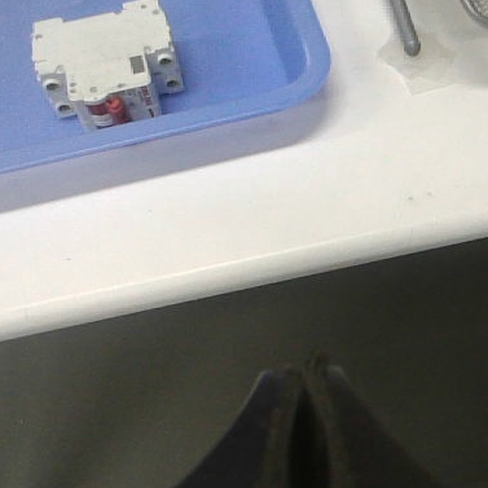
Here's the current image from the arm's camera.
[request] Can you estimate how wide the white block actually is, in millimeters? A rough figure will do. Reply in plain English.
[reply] Around 76 mm across.
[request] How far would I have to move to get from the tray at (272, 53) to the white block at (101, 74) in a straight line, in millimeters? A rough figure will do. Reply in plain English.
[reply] About 108 mm.
